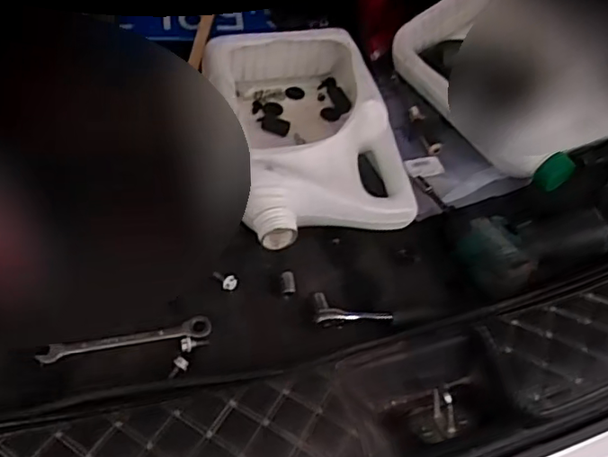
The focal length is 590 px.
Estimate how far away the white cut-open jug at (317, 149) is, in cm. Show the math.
Opposite edges: (231, 35), (287, 247)
Real size parallel to the image plane ≈ 27.5 cm
Size in pixels = √((287 − 231)² + (247 − 35)²) = 219 px
Depth = focal length × real size / size in pixels = 590 × 27.5 / 219 = 74.1 cm
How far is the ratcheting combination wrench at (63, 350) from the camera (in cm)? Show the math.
Opposite edges: (36, 355), (211, 326)
Real size parallel to the image plane ≈ 17.9 cm
Size in pixels = √((211 − 36)² + (355 − 326)²) = 177 px
Depth = focal length × real size / size in pixels = 590 × 17.9 / 177 = 59.7 cm
